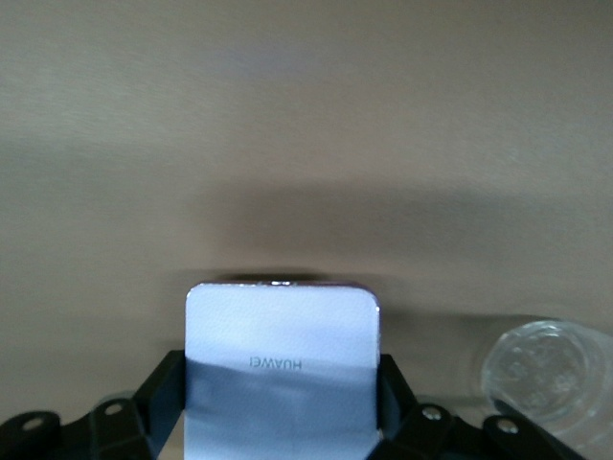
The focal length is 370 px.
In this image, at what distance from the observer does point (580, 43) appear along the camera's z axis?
0.516 feet

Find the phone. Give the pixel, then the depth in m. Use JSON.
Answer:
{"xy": [280, 332], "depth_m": 0.135}

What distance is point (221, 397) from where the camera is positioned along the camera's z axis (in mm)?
136

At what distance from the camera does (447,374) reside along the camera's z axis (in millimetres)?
181

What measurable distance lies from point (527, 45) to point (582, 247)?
9.6cm

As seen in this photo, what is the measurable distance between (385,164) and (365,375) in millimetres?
87

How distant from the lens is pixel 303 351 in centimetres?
13.3

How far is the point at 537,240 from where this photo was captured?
172 millimetres

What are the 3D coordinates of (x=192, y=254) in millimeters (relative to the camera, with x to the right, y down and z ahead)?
(-52, 10, 163)

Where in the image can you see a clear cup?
(546, 368)

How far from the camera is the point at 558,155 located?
6.51 inches

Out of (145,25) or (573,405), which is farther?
(573,405)

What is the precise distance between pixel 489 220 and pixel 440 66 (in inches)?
2.82

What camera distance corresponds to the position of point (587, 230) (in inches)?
6.79

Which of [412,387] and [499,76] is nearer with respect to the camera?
[499,76]

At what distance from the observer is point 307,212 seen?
0.535 feet

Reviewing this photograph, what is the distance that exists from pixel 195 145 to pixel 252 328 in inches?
3.11

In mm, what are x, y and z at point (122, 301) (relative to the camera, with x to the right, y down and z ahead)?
(-84, 31, 165)

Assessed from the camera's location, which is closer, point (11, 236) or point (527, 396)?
point (11, 236)
